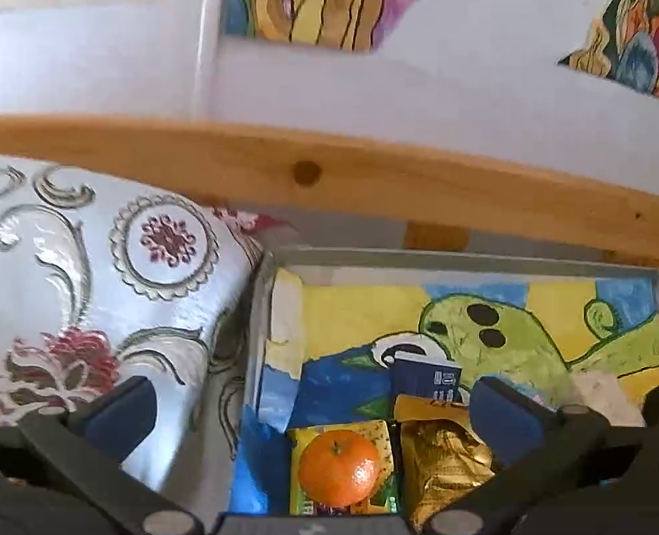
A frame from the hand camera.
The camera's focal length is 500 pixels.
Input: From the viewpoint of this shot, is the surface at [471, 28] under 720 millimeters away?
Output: yes
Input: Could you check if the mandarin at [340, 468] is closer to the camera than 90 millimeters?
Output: no
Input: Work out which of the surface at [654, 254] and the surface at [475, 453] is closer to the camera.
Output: The surface at [475, 453] is closer to the camera.
